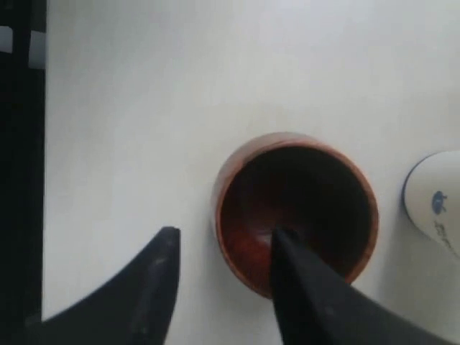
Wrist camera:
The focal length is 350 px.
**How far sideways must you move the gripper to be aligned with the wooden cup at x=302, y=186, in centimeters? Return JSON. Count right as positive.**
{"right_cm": 4.5}

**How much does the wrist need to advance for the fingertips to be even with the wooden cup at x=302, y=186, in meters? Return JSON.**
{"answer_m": 0.089}

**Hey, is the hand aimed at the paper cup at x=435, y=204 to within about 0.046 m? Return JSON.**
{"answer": false}

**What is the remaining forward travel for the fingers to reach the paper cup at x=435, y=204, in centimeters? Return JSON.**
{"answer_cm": 5.4}

